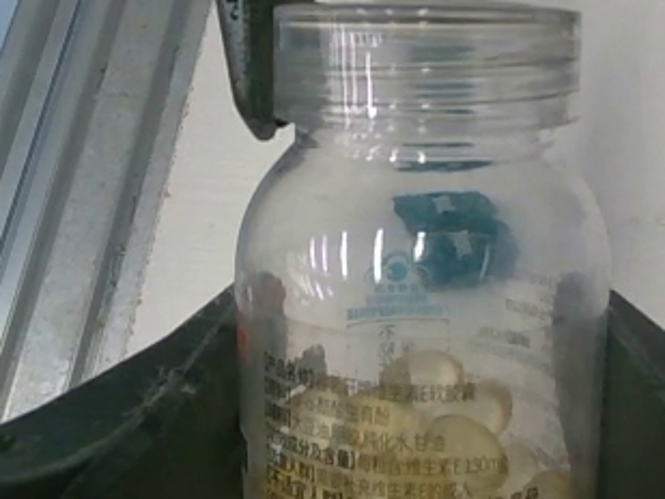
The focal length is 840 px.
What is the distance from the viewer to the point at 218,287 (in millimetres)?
334

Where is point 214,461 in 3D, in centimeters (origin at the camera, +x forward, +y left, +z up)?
(10.8, 1.4, -2.6)

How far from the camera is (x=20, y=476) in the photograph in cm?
6.7

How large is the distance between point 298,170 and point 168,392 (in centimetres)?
3.0

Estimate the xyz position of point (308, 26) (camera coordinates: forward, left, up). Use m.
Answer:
(0.096, 0.003, 0.026)

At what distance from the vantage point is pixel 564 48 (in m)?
0.098

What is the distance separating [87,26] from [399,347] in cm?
33.1

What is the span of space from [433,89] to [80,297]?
0.905ft

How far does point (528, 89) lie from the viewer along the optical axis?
0.094 metres

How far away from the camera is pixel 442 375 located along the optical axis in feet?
0.314

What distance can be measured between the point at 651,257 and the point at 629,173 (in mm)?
36

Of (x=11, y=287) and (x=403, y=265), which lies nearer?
(x=403, y=265)

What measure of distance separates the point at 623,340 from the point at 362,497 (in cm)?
3.9

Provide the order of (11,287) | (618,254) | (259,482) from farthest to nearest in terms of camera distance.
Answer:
(11,287) > (618,254) > (259,482)

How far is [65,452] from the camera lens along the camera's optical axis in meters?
0.078

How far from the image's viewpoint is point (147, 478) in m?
0.084

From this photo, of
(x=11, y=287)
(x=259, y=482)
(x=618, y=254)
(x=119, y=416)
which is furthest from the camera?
(x=11, y=287)

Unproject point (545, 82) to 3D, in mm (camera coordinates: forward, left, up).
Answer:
(95, -25, 20)

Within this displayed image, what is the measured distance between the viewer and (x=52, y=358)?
337mm

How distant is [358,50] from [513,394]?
4.4cm

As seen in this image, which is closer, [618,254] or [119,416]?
[119,416]

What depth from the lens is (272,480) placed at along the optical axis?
10.8cm
